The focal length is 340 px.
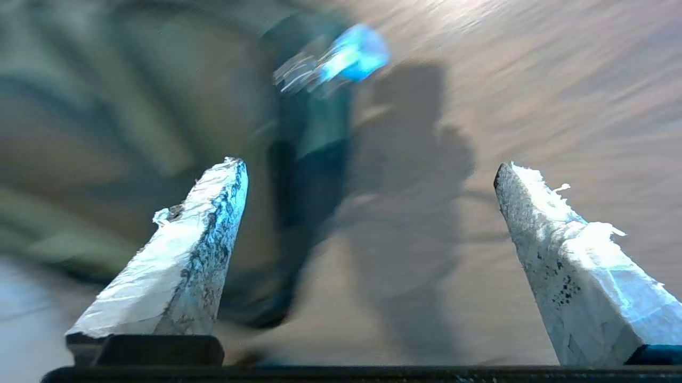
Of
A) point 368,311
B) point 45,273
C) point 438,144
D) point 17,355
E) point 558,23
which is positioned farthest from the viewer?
point 17,355

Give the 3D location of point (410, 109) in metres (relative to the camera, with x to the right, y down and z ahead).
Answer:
(0.061, -0.077, 0.310)

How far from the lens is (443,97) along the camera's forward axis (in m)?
0.299

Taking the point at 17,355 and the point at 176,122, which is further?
the point at 17,355

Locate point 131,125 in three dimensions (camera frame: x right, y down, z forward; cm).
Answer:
(-23.4, -7.7, 38.0)

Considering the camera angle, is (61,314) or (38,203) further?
(61,314)

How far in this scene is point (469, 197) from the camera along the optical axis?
1.104 feet

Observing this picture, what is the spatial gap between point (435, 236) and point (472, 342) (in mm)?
164

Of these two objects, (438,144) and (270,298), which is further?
(270,298)

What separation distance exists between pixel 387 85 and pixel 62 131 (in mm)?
385

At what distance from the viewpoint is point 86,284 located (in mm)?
540

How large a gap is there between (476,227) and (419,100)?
143mm

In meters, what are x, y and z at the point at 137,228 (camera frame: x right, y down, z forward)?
(-0.271, 0.045, 0.454)

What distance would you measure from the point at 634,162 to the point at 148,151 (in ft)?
1.579

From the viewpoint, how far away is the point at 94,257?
1.646 ft

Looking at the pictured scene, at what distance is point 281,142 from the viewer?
352 millimetres

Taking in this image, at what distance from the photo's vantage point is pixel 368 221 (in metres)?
0.374

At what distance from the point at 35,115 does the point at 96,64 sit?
0.401 feet

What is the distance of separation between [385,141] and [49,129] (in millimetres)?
398

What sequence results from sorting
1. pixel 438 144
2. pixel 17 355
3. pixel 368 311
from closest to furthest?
pixel 438 144 < pixel 368 311 < pixel 17 355

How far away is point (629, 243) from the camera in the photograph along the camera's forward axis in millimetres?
324

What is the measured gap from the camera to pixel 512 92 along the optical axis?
0.936ft

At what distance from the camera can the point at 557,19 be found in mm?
255
